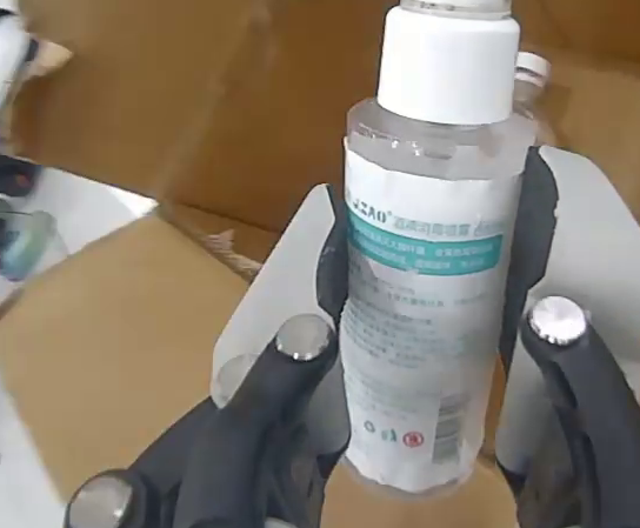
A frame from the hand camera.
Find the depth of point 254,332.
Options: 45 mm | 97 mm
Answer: 97 mm
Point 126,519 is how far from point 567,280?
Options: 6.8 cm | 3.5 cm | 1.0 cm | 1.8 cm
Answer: 6.8 cm
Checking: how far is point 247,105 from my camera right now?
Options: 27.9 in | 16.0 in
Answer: 16.0 in
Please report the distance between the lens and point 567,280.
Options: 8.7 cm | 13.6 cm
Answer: 8.7 cm
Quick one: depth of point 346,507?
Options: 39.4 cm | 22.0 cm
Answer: 22.0 cm
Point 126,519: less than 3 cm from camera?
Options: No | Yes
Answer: No
